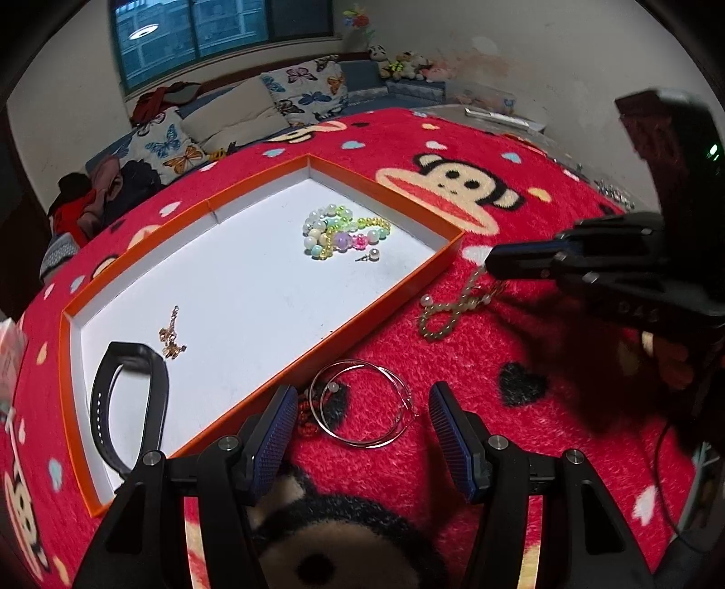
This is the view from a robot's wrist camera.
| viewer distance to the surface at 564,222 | 23 centimeters |
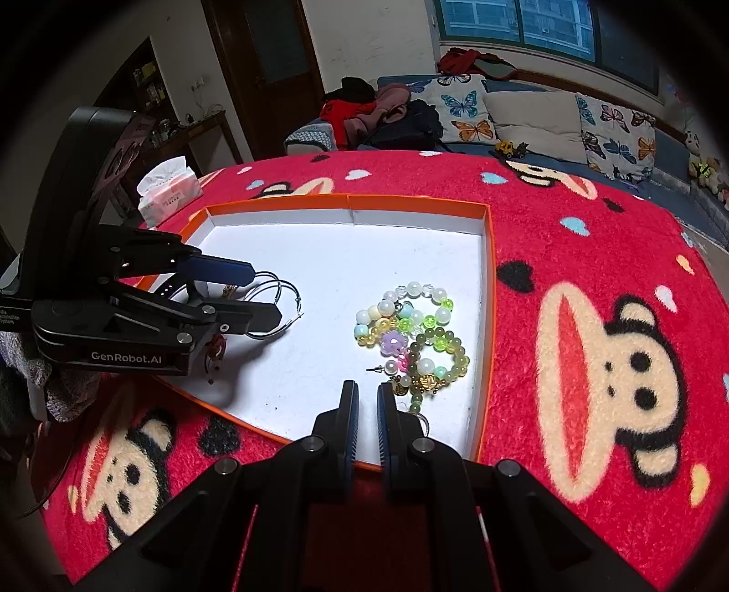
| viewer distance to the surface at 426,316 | 17 centimeters |
